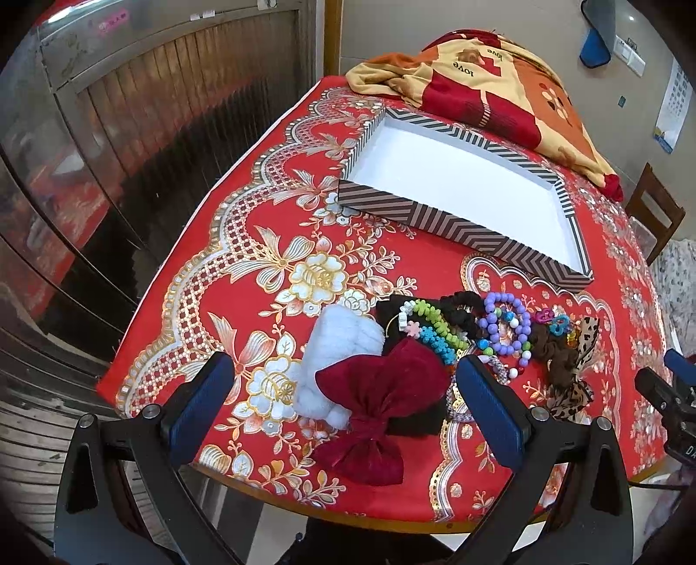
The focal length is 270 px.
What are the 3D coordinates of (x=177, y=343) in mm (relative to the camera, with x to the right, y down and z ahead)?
(-148, 52, 202)

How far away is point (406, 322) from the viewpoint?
189mm

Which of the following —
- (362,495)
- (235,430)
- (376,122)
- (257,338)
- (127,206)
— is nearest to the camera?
(362,495)

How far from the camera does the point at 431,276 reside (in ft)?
0.819

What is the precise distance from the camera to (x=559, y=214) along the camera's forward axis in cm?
31.8

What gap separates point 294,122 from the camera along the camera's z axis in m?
0.386

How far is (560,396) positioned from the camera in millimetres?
191

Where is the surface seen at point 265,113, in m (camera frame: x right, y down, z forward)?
(-0.185, -0.402, 0.517)

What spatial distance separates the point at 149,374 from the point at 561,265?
43.0 centimetres

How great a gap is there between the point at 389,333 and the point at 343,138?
12.09 inches

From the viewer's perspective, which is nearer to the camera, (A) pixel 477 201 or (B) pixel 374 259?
(B) pixel 374 259

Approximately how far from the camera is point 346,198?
0.892 feet

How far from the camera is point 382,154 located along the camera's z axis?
342mm

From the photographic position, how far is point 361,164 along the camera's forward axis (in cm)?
31.8

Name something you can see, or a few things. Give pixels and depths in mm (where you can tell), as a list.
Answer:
- purple bead bracelet [505, 322]
- white fluffy band [335, 348]
- dark red bow [383, 400]: 158 mm

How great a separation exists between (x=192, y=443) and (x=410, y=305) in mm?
166

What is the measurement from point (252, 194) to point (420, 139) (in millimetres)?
276

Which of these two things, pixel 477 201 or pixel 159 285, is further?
pixel 477 201
